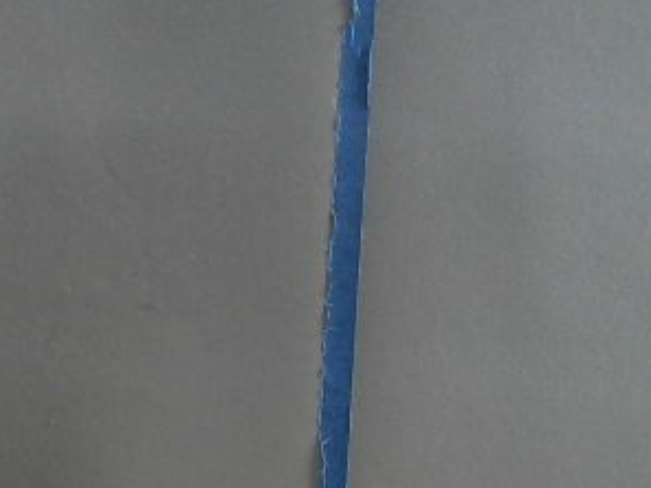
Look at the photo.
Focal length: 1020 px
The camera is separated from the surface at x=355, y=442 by 12.9 inches.
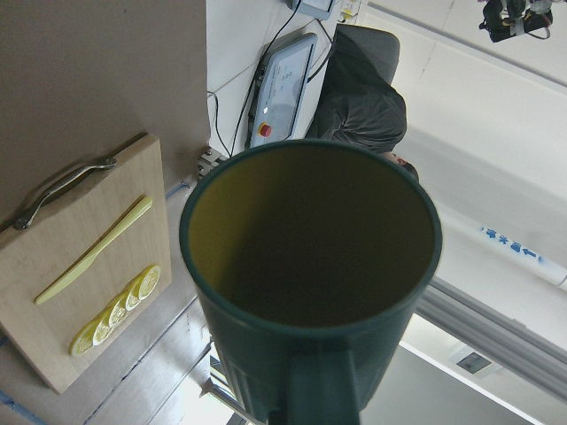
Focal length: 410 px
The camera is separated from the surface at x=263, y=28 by 31.8 inches.
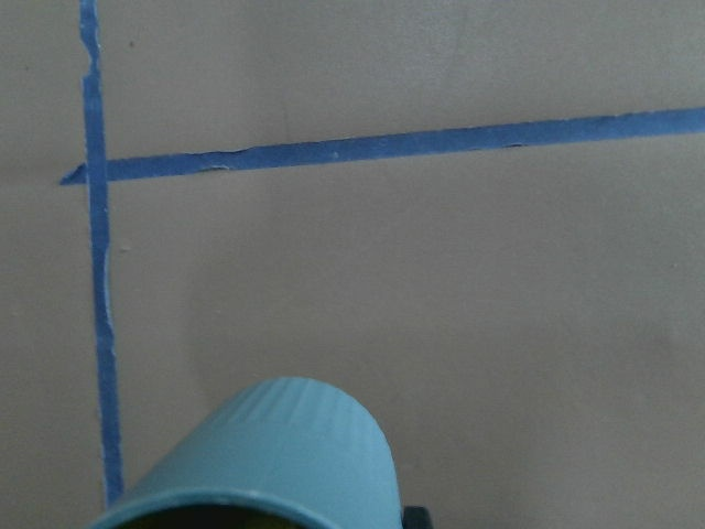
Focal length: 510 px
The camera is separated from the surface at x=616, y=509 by 8.3 inches.
